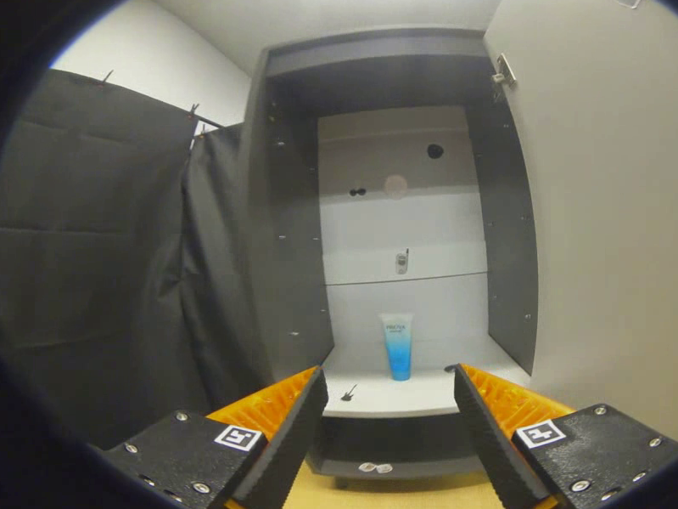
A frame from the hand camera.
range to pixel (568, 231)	20 cm
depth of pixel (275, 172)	40 cm
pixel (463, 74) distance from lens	34 cm
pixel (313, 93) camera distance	44 cm
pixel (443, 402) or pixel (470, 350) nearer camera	pixel (443, 402)
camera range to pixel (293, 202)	46 cm
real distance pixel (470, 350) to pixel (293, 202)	45 cm
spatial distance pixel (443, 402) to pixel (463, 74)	60 cm
